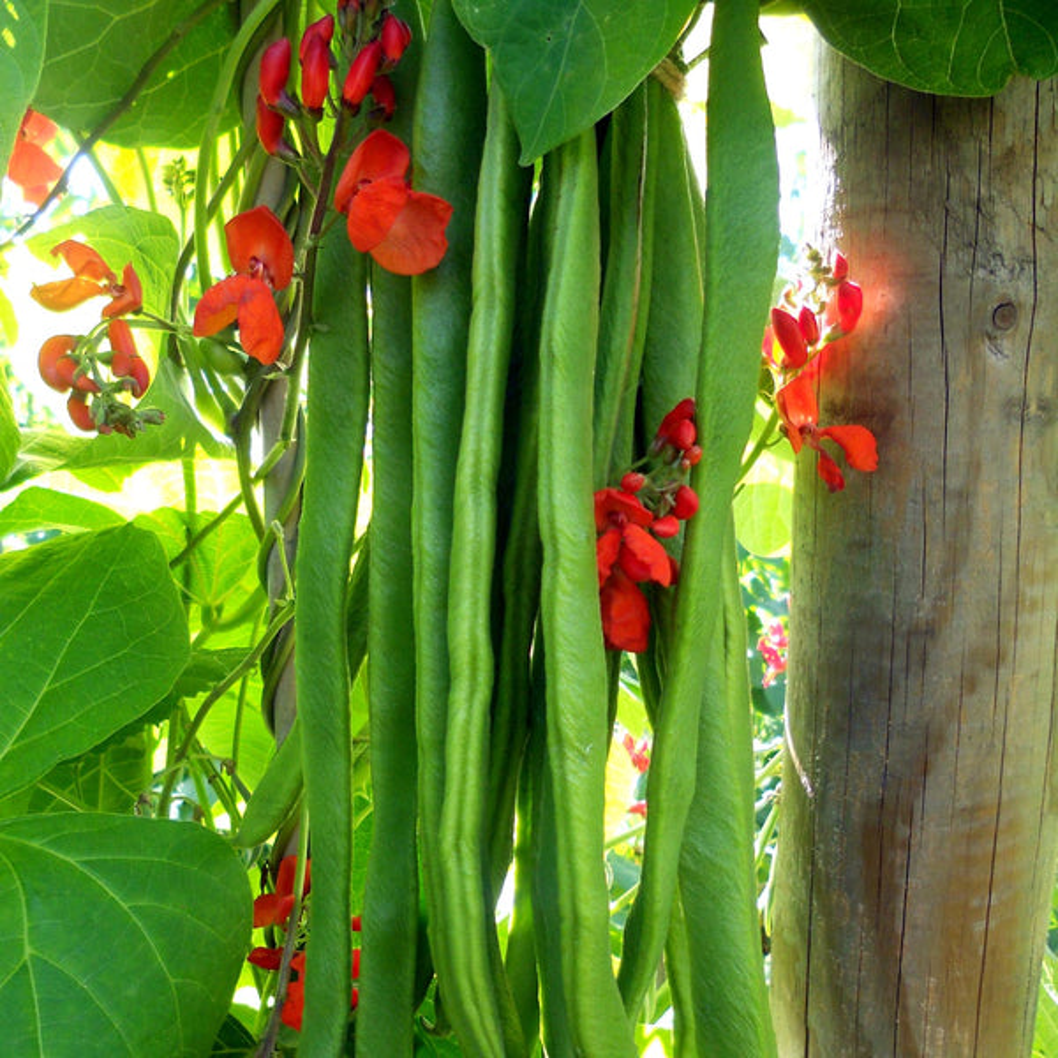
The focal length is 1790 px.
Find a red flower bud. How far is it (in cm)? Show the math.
Position in the image: (314, 71)
Edge pixels: (314, 110), (316, 34)
Span in pixels = sqrt((316 - 314)**2 + (110 - 34)**2) = 76 px
Real span ~ 2.2 cm
Depth = focal length * real span / span in pixels = 1790 * 2.2 / 76 = 51.8 cm
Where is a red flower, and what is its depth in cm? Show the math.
Position in the image: (251, 284)
Edge pixels: (242, 346), (265, 207)
Span in pixels = sqrt((265 - 242)**2 + (346 - 207)**2) = 141 px
Real span ~ 4.2 cm
Depth = focal length * real span / span in pixels = 1790 * 4.2 / 141 = 53.3 cm
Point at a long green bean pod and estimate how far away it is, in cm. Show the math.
Position in the image: (575, 603)
Edge pixels: (568, 145), (589, 1055)
Span in pixels = sqrt((589 - 568)**2 + (1055 - 145)**2) = 910 px
Real span ~ 24.5 cm
Depth = focal length * real span / span in pixels = 1790 * 24.5 / 910 = 48.2 cm
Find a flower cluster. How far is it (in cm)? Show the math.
Position in the image: (644, 529)
Edge pixels: (609, 648), (681, 401)
Span in pixels = sqrt((681 - 609)**2 + (648 - 401)**2) = 257 px
Real span ~ 7.2 cm
Depth = focal length * real span / span in pixels = 1790 * 7.2 / 257 = 50.1 cm
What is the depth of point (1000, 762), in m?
0.608
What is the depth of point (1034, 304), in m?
0.594
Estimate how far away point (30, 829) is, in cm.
55.4
